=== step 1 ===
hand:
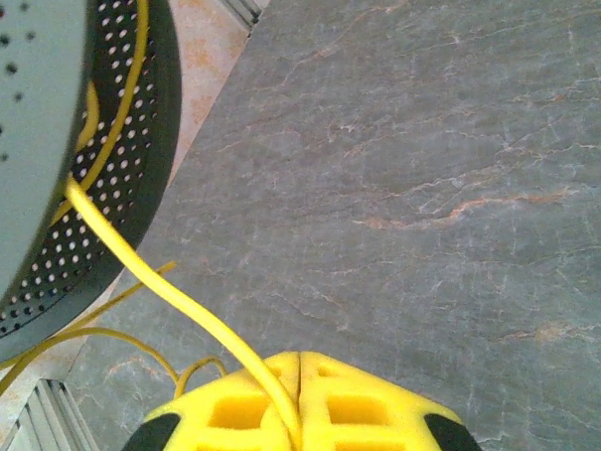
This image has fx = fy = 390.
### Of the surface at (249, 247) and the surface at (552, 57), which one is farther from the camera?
The surface at (249, 247), by depth.

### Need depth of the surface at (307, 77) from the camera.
Looks like 20.2 inches.

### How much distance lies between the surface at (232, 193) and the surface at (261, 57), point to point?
They're about 9.3 inches apart.

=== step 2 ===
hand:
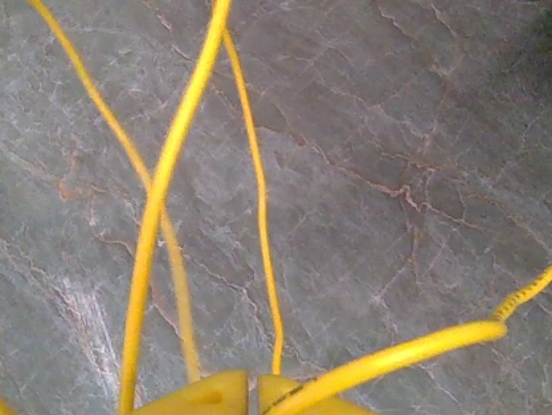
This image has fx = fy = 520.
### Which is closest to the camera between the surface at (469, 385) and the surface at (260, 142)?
The surface at (469, 385) is closer to the camera.

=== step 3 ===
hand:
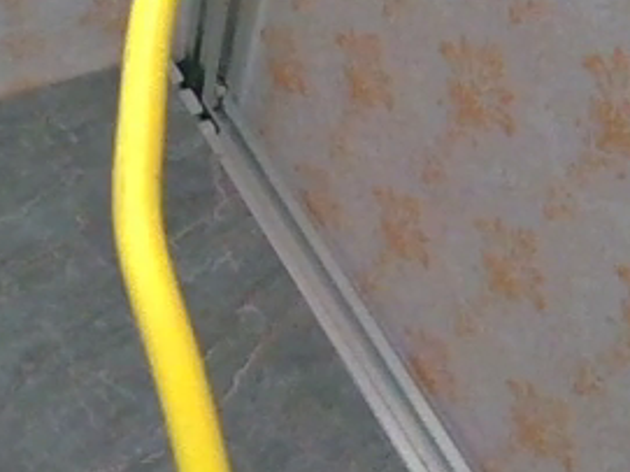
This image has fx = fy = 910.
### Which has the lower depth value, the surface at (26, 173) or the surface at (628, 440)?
The closer one is the surface at (628, 440).

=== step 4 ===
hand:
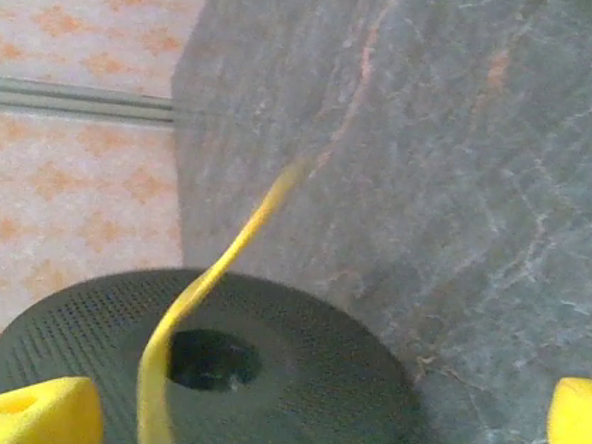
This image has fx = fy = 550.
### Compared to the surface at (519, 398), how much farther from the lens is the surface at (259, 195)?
My estimate is 10.3 inches.

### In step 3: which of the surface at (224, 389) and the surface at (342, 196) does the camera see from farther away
The surface at (342, 196) is farther.

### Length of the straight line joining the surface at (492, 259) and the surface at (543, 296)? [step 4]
1.2 inches or so.

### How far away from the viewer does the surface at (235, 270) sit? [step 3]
It's roughly 21.7 inches from the lens.

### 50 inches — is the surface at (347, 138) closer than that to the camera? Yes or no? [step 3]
yes

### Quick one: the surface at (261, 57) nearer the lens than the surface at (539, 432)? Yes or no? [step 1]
no

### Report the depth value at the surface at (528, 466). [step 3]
20.6 inches, roughly.

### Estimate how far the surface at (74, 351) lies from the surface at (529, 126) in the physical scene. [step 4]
I get 8.4 inches.

